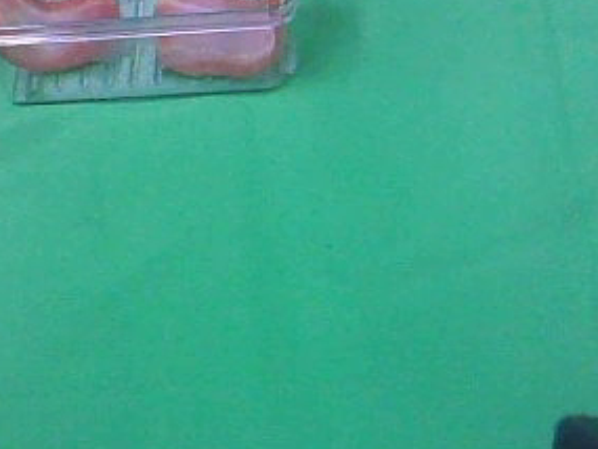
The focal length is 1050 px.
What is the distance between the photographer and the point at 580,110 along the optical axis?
0.424 metres

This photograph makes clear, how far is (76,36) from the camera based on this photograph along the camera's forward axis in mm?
403

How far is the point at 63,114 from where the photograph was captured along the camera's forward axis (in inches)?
17.09

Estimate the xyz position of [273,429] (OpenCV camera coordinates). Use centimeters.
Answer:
(-0.9, 6.8, 35.1)

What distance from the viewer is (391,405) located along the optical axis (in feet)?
1.164

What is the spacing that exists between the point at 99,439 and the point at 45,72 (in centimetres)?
17.3

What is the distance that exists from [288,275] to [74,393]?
8.8cm

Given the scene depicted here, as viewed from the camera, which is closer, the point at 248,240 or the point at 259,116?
the point at 248,240

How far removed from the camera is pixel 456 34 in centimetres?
45.0

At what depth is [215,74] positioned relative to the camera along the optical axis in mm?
430

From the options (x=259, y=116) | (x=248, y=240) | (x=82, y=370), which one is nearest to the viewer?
(x=82, y=370)

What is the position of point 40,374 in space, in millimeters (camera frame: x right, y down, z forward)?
(-91, 53, 365)

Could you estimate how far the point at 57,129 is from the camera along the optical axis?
430mm

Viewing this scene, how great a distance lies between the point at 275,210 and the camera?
40.2 cm

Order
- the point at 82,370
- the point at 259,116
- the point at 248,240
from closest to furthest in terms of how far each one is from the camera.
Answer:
the point at 82,370, the point at 248,240, the point at 259,116

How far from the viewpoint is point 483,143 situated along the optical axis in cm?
41.6

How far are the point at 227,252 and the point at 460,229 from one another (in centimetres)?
8.6

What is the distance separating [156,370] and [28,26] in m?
0.153

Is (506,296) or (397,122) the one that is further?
(397,122)

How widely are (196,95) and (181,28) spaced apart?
0.134 feet

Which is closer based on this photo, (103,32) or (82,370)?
(82,370)

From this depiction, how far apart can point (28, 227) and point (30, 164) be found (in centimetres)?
3.2

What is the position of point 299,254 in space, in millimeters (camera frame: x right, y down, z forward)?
(0, 11, 390)
